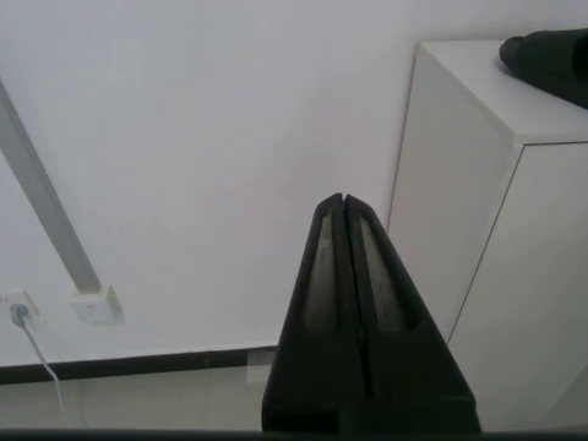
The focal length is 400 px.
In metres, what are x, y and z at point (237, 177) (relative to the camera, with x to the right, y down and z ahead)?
(-0.100, -0.076, 0.697)

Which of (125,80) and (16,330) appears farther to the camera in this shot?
(16,330)

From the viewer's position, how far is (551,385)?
27.15 inches

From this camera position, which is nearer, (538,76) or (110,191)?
(538,76)

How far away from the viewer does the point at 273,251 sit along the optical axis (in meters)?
0.808

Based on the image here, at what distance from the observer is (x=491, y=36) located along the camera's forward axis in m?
0.592

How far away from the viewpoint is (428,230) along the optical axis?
0.578 metres

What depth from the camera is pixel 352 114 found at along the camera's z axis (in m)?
0.644

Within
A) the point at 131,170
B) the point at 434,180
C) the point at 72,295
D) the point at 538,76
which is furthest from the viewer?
the point at 72,295

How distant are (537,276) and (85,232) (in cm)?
73.1

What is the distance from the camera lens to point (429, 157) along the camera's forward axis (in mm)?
552

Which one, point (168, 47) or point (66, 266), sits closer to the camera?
point (168, 47)

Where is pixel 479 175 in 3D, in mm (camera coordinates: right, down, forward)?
(196, -48, 415)

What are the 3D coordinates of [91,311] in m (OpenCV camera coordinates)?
(-0.417, 0.187, 0.829)

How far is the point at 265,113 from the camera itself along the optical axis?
2.083ft

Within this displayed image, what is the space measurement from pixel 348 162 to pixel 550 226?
35.2 cm

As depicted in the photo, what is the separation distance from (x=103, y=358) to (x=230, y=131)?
26.86 inches

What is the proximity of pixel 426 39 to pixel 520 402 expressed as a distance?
0.669m

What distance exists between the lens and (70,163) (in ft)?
2.162

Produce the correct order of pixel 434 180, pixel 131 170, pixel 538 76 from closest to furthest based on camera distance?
pixel 538 76 < pixel 434 180 < pixel 131 170

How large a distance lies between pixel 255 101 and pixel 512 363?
1.897 feet

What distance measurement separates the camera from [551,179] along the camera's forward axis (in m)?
0.371

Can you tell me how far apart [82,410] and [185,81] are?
0.828m
